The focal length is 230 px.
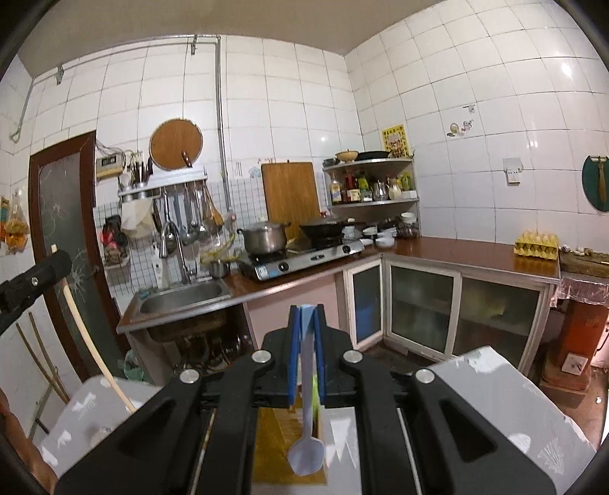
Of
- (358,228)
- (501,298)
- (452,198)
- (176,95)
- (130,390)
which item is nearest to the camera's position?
(130,390)

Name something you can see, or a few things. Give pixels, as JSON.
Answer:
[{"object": "wooden mat", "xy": [274, 453]}, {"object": "grey table", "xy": [513, 411]}, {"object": "pale blue spoon", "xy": [305, 453]}]

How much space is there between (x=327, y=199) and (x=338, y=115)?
0.84m

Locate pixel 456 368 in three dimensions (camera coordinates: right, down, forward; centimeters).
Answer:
(32.2, 25.3, 37.5)

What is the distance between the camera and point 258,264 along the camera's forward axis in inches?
45.81

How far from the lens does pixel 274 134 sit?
5.339ft

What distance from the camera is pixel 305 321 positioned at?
112mm

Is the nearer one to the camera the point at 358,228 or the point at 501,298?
the point at 501,298

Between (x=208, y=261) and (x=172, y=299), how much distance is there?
0.40 meters

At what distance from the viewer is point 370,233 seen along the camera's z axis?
1903 mm

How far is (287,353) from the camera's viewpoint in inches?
3.22

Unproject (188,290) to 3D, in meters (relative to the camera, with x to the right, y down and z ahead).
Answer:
(-0.660, 0.229, 1.199)

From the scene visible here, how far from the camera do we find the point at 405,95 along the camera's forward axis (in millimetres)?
1519

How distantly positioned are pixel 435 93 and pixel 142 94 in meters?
2.16

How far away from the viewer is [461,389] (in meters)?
0.32

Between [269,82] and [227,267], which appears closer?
[227,267]

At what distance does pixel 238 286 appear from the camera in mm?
1168

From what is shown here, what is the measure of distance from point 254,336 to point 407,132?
186.6cm
